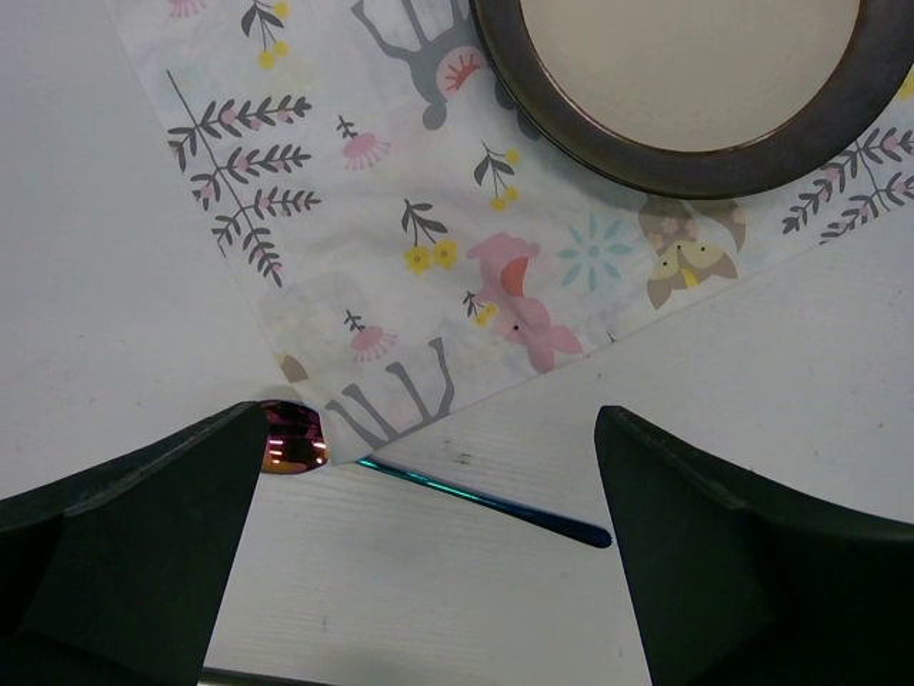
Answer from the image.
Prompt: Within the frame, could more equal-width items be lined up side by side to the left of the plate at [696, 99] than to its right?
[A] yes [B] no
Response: A

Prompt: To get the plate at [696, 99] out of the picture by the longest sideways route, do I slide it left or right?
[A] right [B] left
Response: B

